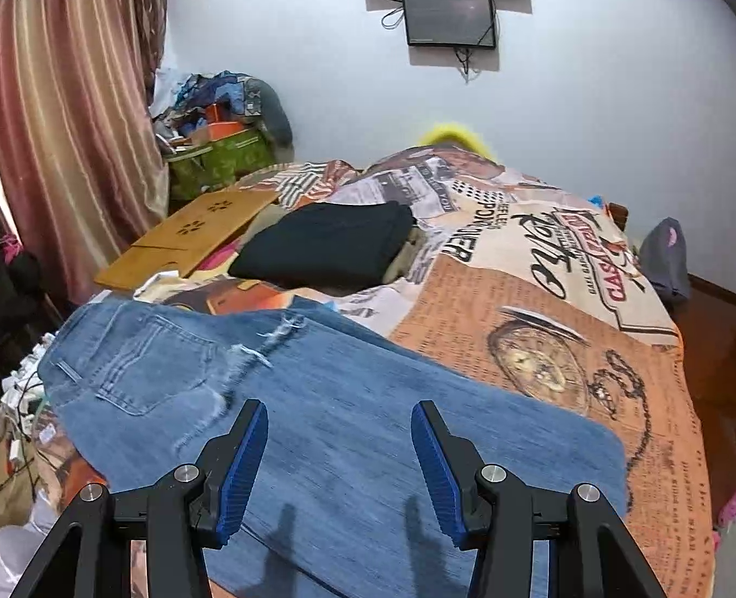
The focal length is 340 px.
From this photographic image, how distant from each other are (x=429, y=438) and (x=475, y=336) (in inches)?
9.54

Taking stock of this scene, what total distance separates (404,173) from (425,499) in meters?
0.766

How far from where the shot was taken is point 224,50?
4.815 feet

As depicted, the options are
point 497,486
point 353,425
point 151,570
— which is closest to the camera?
point 151,570

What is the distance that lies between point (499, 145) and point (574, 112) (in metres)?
0.434

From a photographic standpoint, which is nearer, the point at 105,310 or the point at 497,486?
the point at 497,486

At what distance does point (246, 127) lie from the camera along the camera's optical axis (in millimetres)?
1583

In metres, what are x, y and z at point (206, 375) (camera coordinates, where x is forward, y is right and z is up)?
(0.259, -0.138, -0.064)

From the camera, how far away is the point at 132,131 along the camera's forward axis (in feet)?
4.368

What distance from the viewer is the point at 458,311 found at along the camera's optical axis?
1.175 feet

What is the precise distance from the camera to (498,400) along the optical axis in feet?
0.614

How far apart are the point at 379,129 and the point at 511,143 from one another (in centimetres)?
65.9

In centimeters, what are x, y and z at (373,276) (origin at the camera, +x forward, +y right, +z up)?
(42.3, 0.7, 2.9)

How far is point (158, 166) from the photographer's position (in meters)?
1.506

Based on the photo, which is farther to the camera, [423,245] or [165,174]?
[165,174]

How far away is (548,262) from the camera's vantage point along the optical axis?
43.0 centimetres

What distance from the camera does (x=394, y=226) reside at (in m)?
0.500
